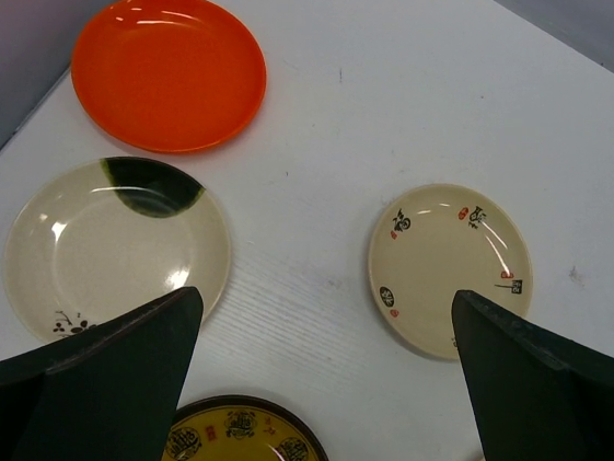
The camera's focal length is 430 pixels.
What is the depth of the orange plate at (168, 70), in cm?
33.5
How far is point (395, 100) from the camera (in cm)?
40.9
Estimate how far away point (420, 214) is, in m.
0.38
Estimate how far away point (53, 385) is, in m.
0.07
